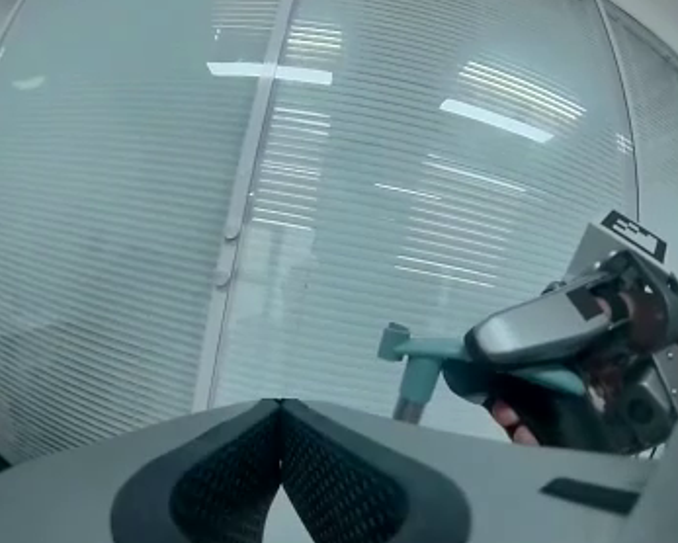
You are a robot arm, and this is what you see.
Input: Can you estimate how far the teal handle at pixel (430, 358) is from the surface at (163, 327)? (Use "N/A" if it's out of view.)
Output: About 59.0cm.
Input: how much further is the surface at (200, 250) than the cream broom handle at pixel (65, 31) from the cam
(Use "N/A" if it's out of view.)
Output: N/A
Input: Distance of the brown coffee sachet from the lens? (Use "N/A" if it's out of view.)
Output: N/A
